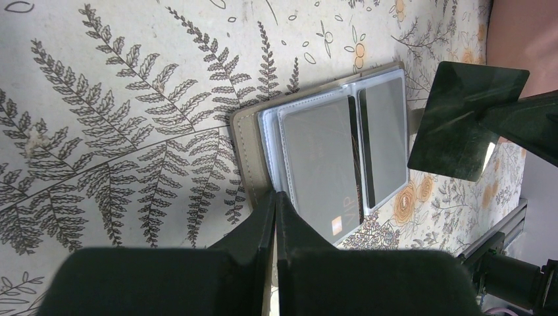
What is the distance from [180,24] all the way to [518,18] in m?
0.359

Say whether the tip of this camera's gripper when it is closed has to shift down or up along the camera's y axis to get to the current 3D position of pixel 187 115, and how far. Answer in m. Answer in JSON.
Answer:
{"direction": "up", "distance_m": 0.038}

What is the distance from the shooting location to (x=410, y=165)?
0.229m

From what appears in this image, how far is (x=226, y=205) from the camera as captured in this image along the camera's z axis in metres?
0.139

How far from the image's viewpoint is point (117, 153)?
0.105 metres

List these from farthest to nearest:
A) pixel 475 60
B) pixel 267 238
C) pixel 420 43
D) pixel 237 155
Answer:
1. pixel 475 60
2. pixel 420 43
3. pixel 237 155
4. pixel 267 238

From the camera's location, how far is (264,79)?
14.2 centimetres

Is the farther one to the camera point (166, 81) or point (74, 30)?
point (166, 81)

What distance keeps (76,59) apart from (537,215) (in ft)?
2.773

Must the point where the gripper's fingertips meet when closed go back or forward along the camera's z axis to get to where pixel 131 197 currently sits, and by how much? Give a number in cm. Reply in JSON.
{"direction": "back", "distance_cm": 3.8}

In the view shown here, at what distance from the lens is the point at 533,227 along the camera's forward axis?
629mm

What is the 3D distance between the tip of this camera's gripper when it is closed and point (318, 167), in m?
0.030

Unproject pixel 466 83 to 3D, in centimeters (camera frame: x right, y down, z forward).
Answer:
(12.9, -5.4, 19.5)

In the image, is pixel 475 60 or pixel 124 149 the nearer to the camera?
pixel 124 149

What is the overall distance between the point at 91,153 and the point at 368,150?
155mm

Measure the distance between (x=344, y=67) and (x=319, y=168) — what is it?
0.069 meters

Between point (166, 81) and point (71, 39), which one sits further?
point (166, 81)

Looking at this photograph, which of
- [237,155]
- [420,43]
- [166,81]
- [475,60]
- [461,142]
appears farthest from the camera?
[475,60]

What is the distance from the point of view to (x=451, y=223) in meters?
0.343

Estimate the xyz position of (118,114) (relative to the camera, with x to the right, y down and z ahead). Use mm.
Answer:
(-60, -17, 104)

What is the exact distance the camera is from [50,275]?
0.320 feet

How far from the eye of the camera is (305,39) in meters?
0.156

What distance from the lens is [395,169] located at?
21.8 cm

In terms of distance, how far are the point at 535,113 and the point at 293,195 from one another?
0.553 ft

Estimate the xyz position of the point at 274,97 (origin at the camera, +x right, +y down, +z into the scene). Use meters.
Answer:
(-0.003, -0.033, 0.148)

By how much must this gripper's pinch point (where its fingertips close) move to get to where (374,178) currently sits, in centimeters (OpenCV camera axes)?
(6.8, -0.6, 5.0)

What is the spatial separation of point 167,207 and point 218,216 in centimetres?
2.5
